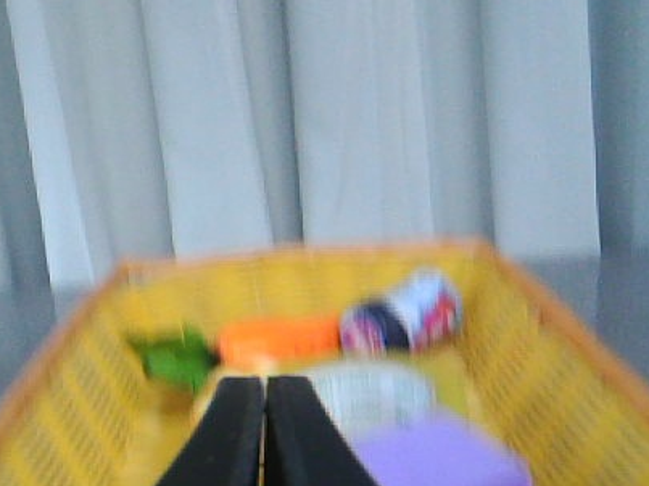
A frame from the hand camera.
Operator: Say the depth of the spot at [60, 290].
Options: 75.8 centimeters | 121.5 centimeters | 194.7 centimeters | 312.1 centimeters
Robot: 75.8 centimeters
Operator: The spot at [297, 70] vs the spot at [529, 313], which is nearer the lens?
Options: the spot at [297, 70] | the spot at [529, 313]
Robot: the spot at [529, 313]
Operator: What distance separates the spot at [81, 134] from the camera?
Options: 74.5 centimeters | 27.8 centimeters | 45.5 centimeters | 17.0 centimeters
Robot: 74.5 centimeters
Operator: Estimate how far from the lens the spot at [350, 84] is.
Options: 117.2 centimeters | 72.2 centimeters
Robot: 72.2 centimeters
Operator: What's the distance to the spot at [216, 74] from the camera position?
Options: 103.8 centimeters | 71.1 centimeters
Robot: 71.1 centimeters
Operator: Give me the range from the camera to the spot at [496, 189].
Options: 127.4 centimeters | 75.7 centimeters
Robot: 75.7 centimeters
